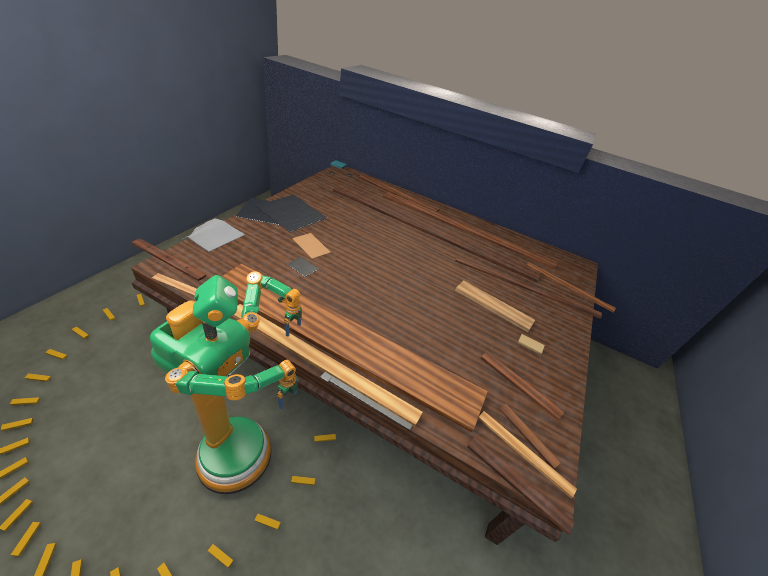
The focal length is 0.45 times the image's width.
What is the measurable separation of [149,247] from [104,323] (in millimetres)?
958

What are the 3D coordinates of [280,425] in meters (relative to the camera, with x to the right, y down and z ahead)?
(-0.697, 0.926, 2.430)

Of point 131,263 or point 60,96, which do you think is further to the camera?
point 131,263

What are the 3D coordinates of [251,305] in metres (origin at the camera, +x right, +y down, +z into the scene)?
(-0.594, 0.078, 1.618)

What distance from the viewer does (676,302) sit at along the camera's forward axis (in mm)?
2996

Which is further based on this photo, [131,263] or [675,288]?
[131,263]

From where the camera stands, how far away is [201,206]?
12.739ft

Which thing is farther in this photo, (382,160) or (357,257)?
(382,160)

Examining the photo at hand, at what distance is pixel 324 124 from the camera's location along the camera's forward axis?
3668mm

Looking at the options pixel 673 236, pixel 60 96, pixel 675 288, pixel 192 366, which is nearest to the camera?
pixel 192 366

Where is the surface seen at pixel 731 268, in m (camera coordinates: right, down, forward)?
(2.591, -0.145, 2.691)

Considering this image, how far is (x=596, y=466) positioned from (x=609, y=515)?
314 millimetres

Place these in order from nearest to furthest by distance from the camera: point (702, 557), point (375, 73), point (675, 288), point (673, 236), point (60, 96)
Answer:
point (702, 557) < point (60, 96) < point (673, 236) < point (675, 288) < point (375, 73)

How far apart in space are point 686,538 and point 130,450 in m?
3.50

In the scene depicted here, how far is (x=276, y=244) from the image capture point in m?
2.62

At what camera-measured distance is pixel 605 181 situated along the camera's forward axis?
2774mm

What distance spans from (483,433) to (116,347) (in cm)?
264.7

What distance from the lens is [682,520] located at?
7.781 feet

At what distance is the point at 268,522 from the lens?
6.513ft

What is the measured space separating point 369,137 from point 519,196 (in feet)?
5.00

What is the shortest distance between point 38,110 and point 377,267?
97.11 inches

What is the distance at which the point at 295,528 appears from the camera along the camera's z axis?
200.9 centimetres

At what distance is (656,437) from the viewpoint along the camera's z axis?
2819 millimetres
